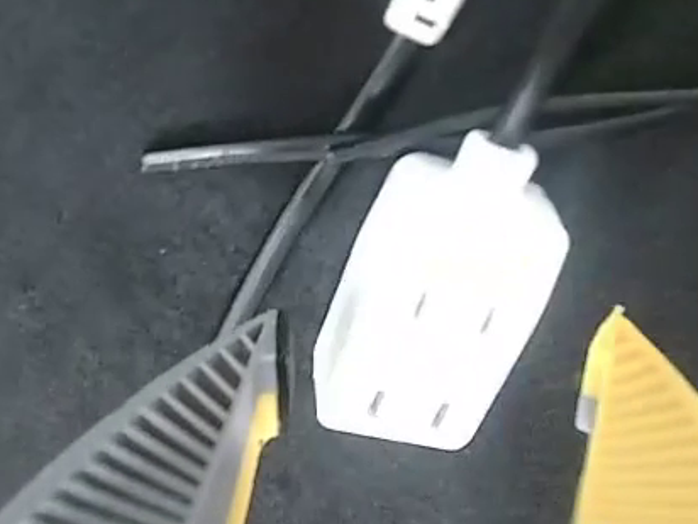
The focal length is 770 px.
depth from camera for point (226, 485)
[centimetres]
Approximately 10.0 centimetres.
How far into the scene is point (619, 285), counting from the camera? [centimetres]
Approximately 15.0 centimetres.
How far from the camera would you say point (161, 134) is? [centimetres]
Approximately 13.2 centimetres.
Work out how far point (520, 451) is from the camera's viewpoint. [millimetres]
Approximately 170 millimetres.
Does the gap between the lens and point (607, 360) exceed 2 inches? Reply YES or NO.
YES.
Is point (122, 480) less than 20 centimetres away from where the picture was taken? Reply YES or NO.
YES.
